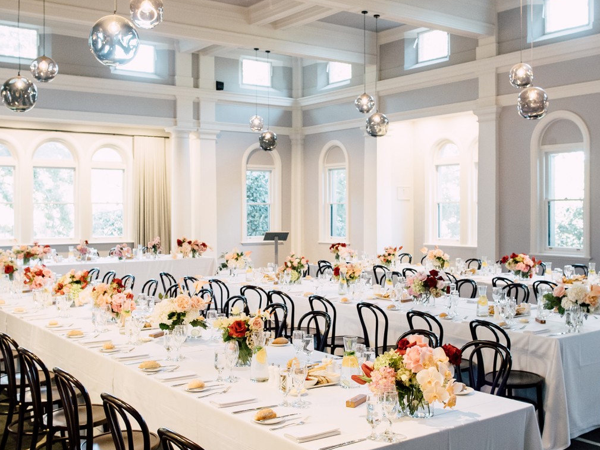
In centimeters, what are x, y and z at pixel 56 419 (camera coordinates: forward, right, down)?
(419, -150, 120)

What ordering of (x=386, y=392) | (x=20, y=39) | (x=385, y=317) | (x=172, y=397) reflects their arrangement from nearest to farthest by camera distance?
(x=386, y=392)
(x=172, y=397)
(x=385, y=317)
(x=20, y=39)

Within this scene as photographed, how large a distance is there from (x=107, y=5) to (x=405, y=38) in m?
5.56

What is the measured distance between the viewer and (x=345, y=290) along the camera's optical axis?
309 inches

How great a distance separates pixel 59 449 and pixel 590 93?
8.20m

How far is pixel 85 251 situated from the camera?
1094 centimetres

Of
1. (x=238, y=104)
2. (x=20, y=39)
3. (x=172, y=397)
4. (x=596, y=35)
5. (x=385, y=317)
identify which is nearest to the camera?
(x=172, y=397)

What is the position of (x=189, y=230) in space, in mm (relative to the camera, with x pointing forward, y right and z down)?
(13859, -2254, 109)

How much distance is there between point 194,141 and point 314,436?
11.5 metres

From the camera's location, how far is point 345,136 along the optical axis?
13943 millimetres

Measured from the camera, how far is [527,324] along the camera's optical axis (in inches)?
221

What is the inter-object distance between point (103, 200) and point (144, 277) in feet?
10.8

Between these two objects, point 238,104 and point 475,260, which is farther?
point 238,104

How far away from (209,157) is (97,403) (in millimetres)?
9748

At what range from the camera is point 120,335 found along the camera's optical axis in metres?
5.15

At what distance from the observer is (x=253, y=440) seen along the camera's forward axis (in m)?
3.02

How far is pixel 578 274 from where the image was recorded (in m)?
9.60

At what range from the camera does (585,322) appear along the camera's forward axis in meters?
5.74

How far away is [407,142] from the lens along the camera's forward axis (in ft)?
44.1

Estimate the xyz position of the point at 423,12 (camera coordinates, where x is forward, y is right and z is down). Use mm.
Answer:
(9411, 1712, -2946)

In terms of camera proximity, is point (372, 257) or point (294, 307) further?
point (372, 257)

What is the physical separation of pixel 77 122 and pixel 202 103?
2.51 metres

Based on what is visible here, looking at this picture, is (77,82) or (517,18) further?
(77,82)
